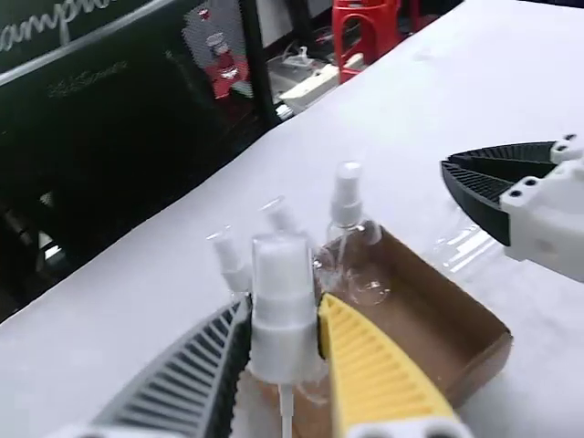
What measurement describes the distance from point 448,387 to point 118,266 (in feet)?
1.279

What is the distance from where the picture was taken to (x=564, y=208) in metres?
0.185

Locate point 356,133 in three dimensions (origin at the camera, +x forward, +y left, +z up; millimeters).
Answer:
(533, -83, 112)

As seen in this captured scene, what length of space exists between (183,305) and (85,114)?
304mm

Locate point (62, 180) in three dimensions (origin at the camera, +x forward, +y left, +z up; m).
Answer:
(0.588, 0.327, 0.057)

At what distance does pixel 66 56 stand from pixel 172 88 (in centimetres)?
15.5

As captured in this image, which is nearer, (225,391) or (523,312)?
(225,391)

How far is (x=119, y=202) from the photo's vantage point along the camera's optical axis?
0.665 metres

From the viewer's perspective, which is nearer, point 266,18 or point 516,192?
point 516,192

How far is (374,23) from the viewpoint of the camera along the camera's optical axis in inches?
61.20

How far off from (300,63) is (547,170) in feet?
6.701

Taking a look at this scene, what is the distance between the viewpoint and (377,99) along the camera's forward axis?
0.570 m

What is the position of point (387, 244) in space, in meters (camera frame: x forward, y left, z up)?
(0.355, -0.082, -0.021)

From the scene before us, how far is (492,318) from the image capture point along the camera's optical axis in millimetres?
281

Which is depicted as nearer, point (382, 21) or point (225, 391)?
point (225, 391)

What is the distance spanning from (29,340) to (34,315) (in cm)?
3.4

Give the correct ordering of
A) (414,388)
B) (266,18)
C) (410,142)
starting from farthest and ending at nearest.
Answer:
(266,18), (410,142), (414,388)

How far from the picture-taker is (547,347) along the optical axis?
0.303m

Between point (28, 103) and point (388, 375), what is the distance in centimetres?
54.4

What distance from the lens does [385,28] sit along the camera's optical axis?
156.2 centimetres

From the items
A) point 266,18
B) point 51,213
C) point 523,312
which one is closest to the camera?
point 523,312

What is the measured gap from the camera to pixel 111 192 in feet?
2.125

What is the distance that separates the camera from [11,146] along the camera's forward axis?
51.1 centimetres
